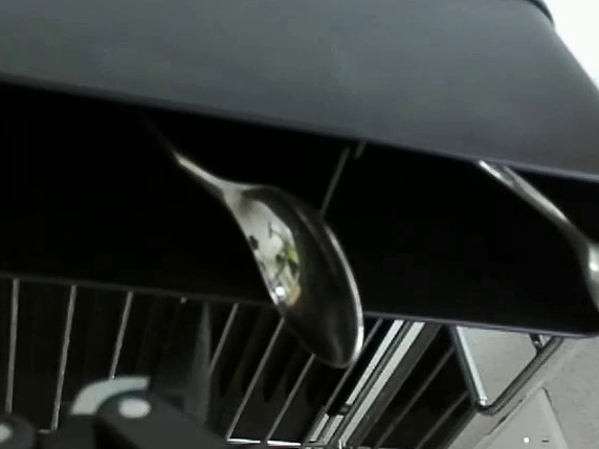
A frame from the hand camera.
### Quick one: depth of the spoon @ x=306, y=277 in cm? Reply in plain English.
19.1 centimetres from the camera.

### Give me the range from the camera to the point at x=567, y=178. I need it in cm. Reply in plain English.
It's 20.2 centimetres away.

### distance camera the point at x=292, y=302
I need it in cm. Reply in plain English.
Somewhere near 19.5 centimetres.

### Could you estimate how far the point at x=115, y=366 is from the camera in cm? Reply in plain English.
It's 38.7 centimetres away.

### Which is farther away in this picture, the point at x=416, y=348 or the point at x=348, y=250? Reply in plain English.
The point at x=416, y=348 is further away.

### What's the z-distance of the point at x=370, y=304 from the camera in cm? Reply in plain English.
21.2 centimetres, roughly.

